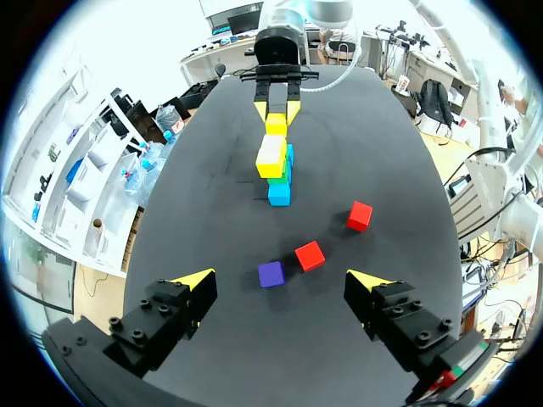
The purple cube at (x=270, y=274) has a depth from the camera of 22.0 centimetres.
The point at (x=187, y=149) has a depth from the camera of 41.6 centimetres.
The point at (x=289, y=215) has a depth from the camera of 28.6 centimetres.
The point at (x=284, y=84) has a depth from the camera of 50.6 centimetres.
